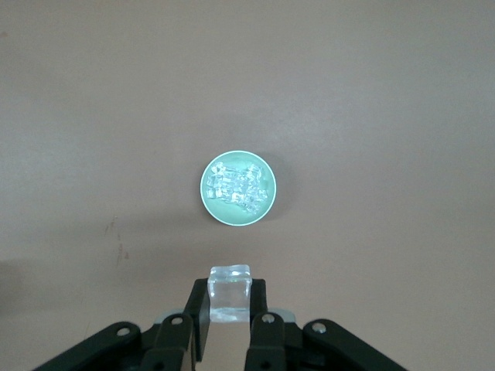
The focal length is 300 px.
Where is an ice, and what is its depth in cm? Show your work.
Pixel: (229, 282)
Edge pixels: (230, 266), (230, 321)
Size in the image = 321 - 266 = 55 px
Actual size ≈ 2.8 cm
Distance from the camera = focal length × actual size / size in the image = 300 × 2.8 / 55 = 15.3 cm
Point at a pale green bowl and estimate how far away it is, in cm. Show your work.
Pixel: (230, 214)
Edge pixels: (200, 188), (275, 188)
Size in the image = 275 - 200 = 75 px
Actual size ≈ 13.5 cm
Distance from the camera = focal length × actual size / size in the image = 300 × 13.5 / 75 = 54.0 cm
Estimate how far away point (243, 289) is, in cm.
15.0
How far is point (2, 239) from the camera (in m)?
0.59
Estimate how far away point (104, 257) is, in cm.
59.4
